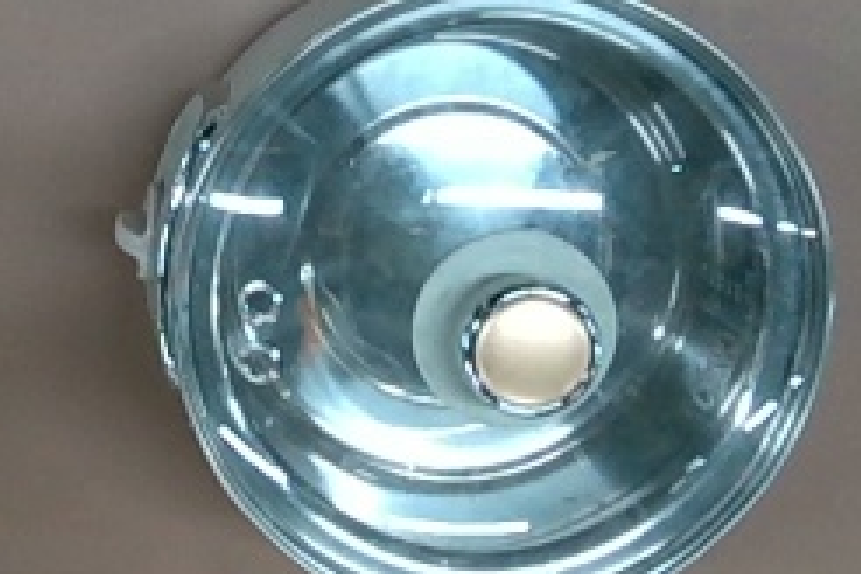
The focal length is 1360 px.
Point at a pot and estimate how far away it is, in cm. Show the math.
Location: (477, 246)
Endpoints: (215, 465), (768, 109)
Span in pixels = sqrt((768 - 215)^2 + (465 - 109)^2) = 658 px
Physical span ≈ 24.4 cm
Distance from the camera = focal length * physical span / span in pixels = 1360 * 24.4 / 658 = 50.4 cm
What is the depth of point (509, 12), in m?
0.498
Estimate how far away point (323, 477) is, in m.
0.533
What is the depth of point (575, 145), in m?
0.580
